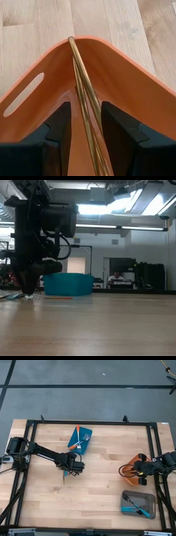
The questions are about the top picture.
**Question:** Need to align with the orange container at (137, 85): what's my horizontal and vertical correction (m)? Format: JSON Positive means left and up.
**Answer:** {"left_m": -0.048, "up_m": 0.005}

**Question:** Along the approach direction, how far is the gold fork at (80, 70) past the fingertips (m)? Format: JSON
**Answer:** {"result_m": 0.025}

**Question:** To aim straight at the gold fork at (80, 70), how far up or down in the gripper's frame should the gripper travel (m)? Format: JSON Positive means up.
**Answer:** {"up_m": 0.023}

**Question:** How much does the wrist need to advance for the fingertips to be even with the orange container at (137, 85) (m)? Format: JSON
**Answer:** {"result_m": 0.039}

